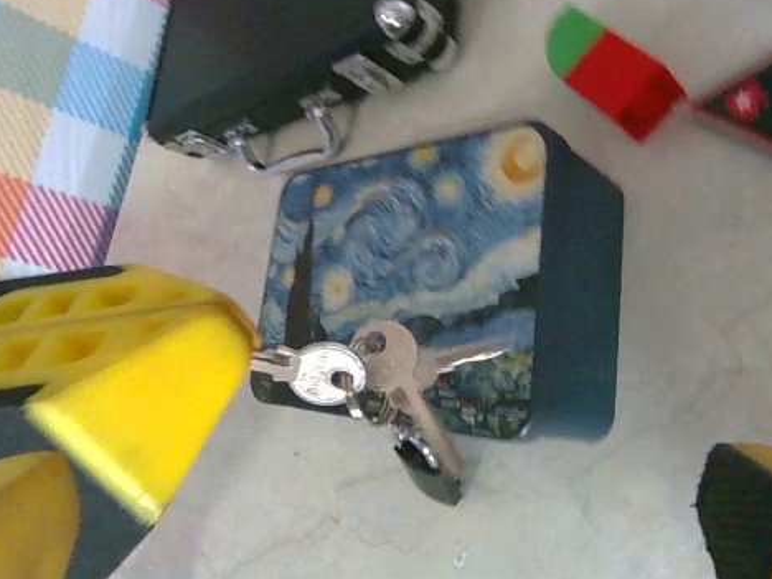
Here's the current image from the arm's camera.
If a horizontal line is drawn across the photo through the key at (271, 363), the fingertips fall below it.
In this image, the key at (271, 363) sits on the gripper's left.
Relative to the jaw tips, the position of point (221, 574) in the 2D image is lower.
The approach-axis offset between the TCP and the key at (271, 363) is 0.043 metres.
